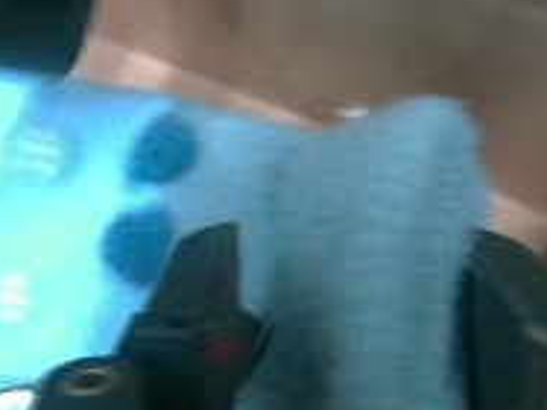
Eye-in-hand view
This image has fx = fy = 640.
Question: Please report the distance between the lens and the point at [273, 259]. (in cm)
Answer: 10.1cm.

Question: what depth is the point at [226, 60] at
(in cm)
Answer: 18.8cm.

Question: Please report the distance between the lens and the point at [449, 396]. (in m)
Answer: 0.083m.

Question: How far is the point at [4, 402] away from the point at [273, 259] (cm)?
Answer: 5.2cm.

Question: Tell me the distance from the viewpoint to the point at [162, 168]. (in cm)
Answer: 10.8cm.

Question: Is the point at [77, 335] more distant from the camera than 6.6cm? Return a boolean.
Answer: True

